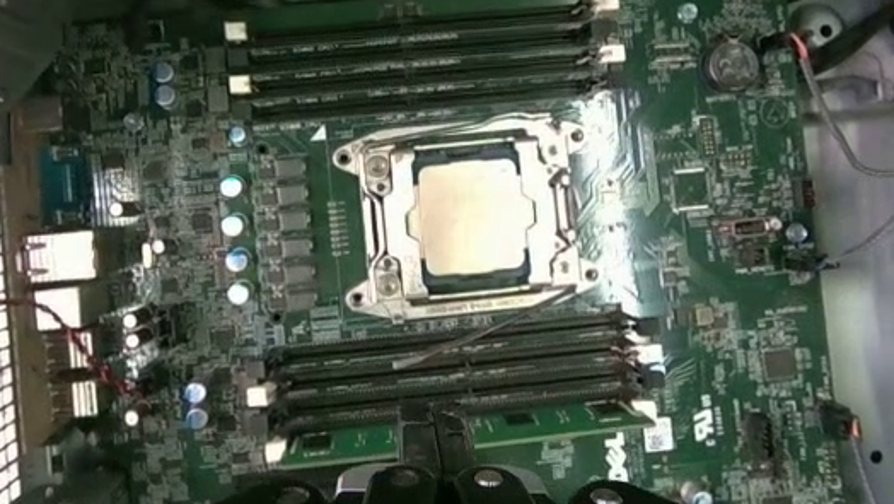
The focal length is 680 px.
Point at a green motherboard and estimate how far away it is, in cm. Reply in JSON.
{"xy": [246, 149], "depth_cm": 26.5}
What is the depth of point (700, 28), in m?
0.276
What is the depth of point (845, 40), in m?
0.288
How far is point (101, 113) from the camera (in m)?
0.264
